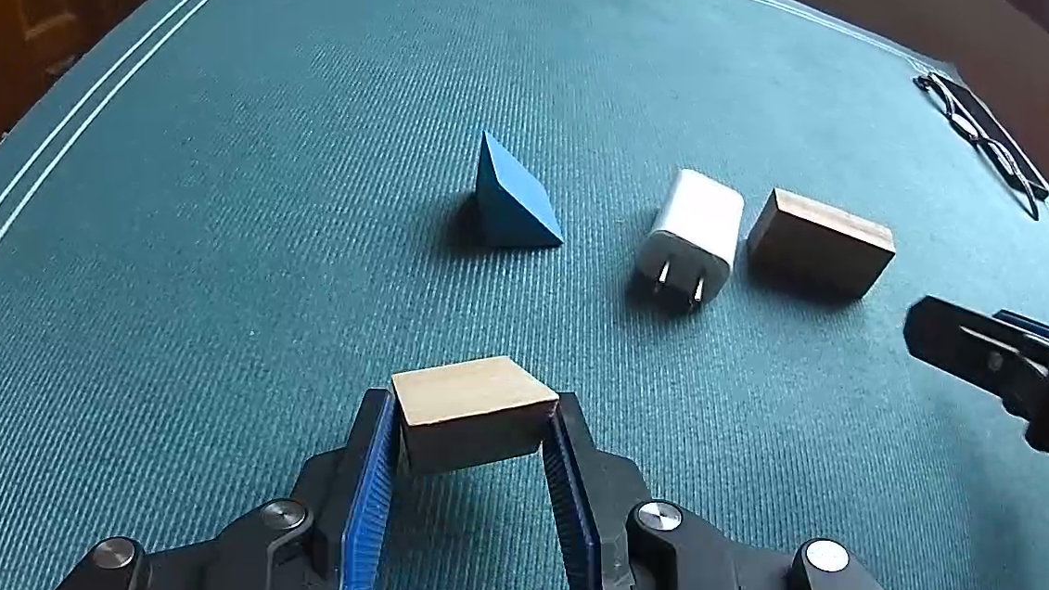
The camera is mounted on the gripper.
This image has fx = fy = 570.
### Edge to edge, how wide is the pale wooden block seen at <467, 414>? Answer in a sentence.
Edge to edge, the pale wooden block seen at <467, 414> spans 32 mm.

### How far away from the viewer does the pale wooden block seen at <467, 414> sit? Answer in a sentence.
From the viewpoint of this photo, the pale wooden block seen at <467, 414> is 112 mm away.

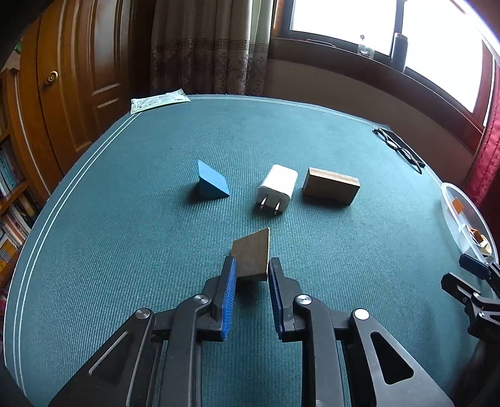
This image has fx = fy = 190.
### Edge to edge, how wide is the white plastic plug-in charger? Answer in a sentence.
Edge to edge, the white plastic plug-in charger spans 28 mm.

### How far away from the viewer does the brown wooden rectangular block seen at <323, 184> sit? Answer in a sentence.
From the viewpoint of this photo, the brown wooden rectangular block seen at <323, 184> is 185 mm away.

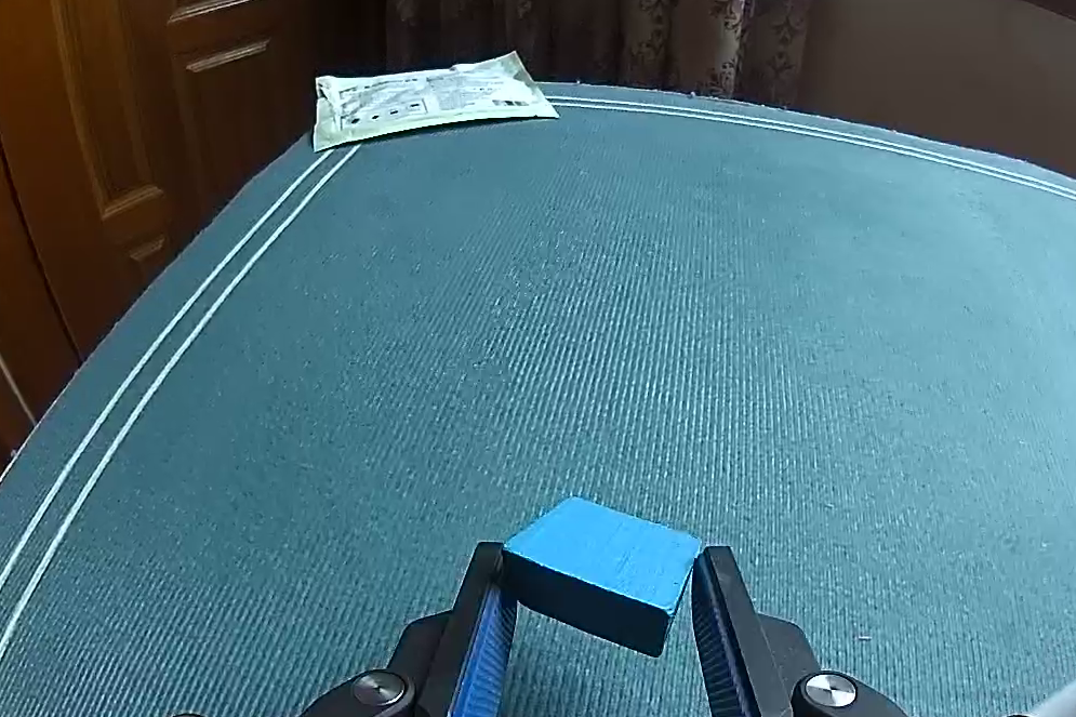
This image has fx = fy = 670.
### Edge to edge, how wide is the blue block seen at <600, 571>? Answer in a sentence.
Edge to edge, the blue block seen at <600, 571> spans 30 mm.

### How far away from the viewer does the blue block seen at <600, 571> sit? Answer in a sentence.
From the viewpoint of this photo, the blue block seen at <600, 571> is 106 mm away.

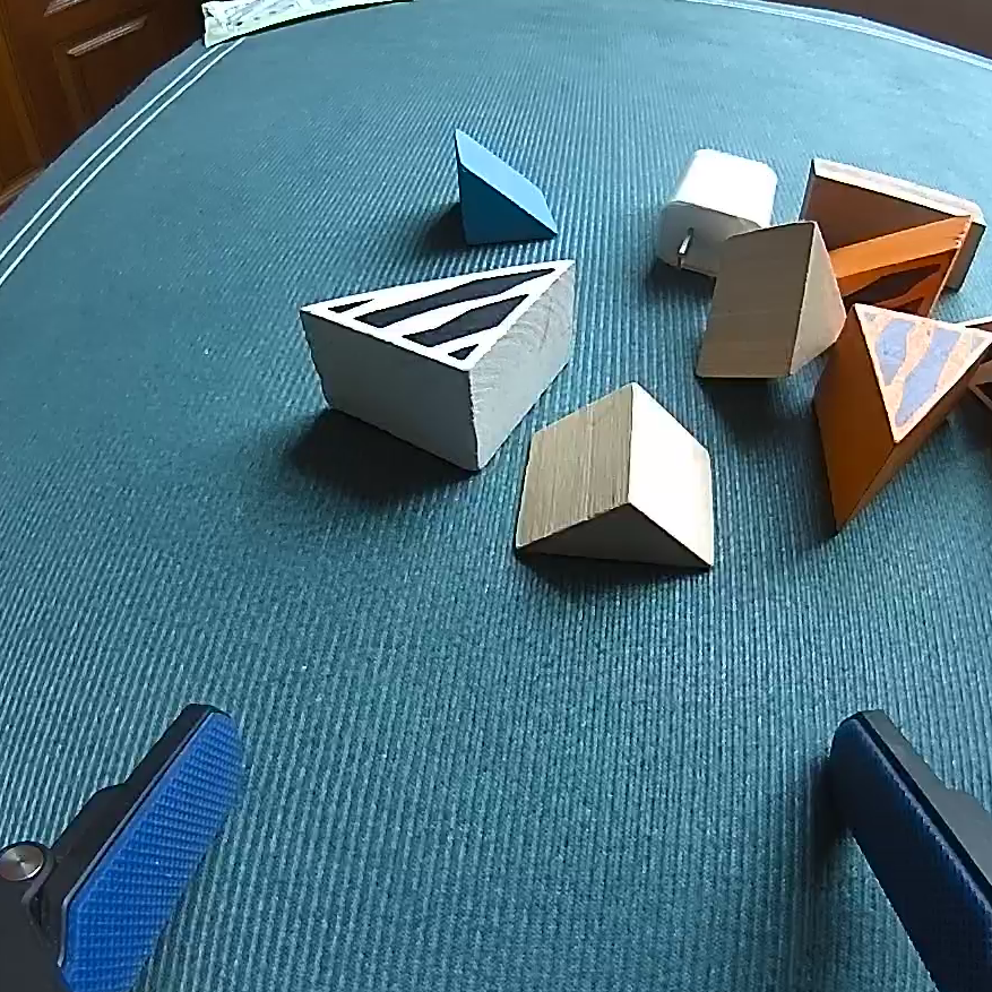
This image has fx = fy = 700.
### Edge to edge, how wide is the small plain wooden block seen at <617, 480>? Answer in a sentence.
Edge to edge, the small plain wooden block seen at <617, 480> spans 38 mm.

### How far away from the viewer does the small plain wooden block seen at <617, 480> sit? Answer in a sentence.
From the viewpoint of this photo, the small plain wooden block seen at <617, 480> is 122 mm away.

